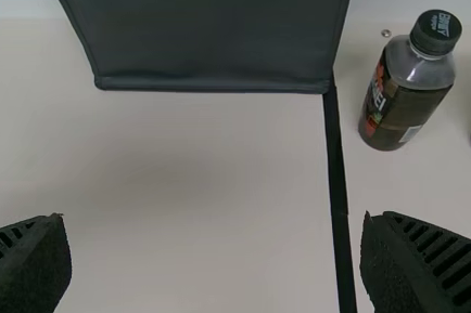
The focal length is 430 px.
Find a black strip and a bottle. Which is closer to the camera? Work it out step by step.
Black strip: at (333, 133), depth ≈ 52.2 cm
Bottle: at (412, 78), depth ≈ 40.1 cm
Depths: 40.1 < 52.2
Answer: bottle
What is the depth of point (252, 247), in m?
0.458
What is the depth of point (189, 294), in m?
0.434
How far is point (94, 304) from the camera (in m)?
0.427
